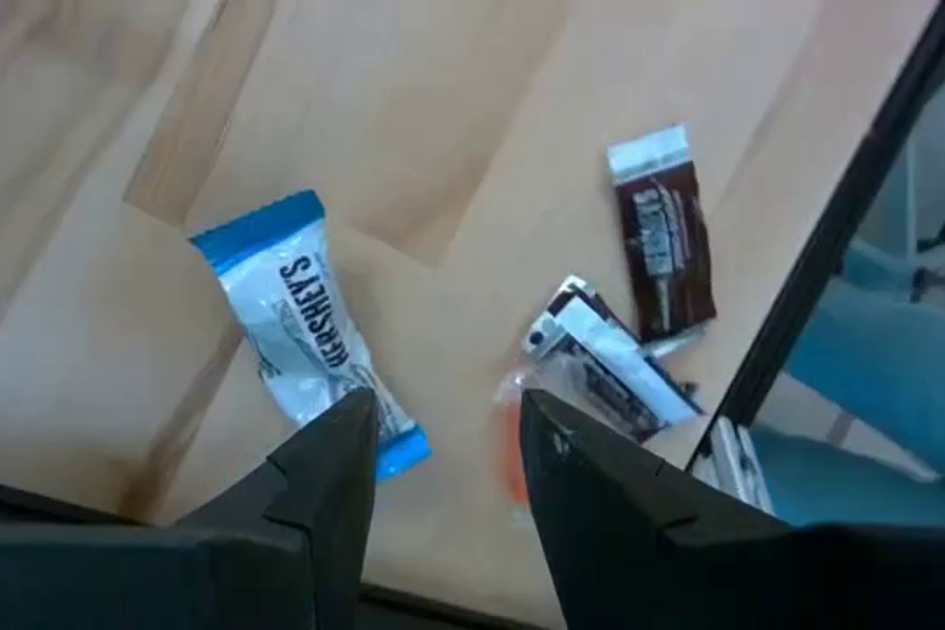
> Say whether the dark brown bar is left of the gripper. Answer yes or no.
no
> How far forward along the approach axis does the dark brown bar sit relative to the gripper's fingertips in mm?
Roughly 96 millimeters.
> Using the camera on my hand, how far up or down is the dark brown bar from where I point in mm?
Nudge it 18 millimeters up.
